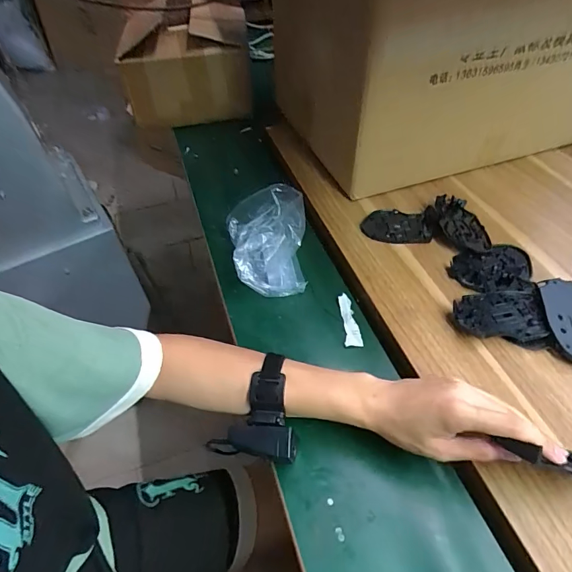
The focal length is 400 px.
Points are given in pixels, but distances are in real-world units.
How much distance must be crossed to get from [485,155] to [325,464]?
2.015 feet

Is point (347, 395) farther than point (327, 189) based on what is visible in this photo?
No

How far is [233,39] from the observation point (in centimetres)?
73.5

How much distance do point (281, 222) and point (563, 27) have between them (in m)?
0.48

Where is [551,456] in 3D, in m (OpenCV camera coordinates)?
(0.212, 0.137, 0.322)

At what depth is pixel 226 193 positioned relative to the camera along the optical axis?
86.5cm

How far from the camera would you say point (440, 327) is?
19.09 inches

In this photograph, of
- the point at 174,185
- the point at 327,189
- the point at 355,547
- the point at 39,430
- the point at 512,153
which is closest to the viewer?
the point at 39,430

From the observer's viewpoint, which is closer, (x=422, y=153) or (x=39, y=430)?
(x=39, y=430)

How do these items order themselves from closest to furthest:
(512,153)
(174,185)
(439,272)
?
1. (439,272)
2. (512,153)
3. (174,185)

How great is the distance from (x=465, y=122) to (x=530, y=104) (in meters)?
0.11

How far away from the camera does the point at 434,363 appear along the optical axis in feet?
1.51

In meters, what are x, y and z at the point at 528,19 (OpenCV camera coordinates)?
(0.321, -0.352, 0.531)

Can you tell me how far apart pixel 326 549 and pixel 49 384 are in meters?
0.29

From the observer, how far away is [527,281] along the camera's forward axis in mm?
517

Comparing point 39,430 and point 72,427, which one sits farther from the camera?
point 72,427

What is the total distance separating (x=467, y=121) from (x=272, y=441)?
579 mm

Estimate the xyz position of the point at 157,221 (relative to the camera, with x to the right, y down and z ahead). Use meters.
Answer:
(-0.566, -0.284, 1.770)

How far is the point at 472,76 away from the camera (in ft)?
1.84

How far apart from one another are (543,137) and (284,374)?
0.66 meters

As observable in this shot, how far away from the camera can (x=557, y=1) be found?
0.52m

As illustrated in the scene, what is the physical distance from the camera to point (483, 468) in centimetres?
37.5

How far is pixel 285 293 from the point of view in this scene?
0.55m
